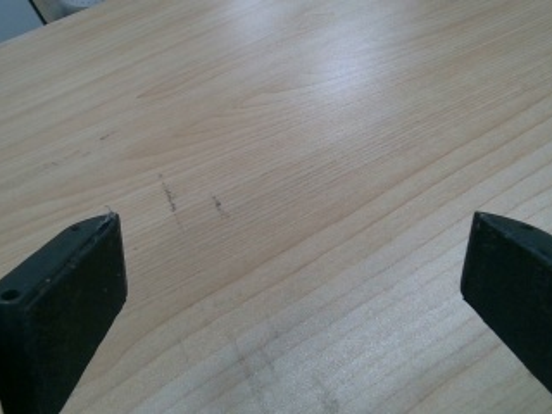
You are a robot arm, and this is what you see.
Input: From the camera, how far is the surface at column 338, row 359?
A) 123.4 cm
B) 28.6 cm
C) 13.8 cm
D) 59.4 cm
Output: C
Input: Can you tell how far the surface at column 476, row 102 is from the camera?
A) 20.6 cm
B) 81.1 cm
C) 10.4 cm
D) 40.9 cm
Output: A
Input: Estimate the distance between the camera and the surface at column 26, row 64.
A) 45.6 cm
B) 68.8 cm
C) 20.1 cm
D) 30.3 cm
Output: D
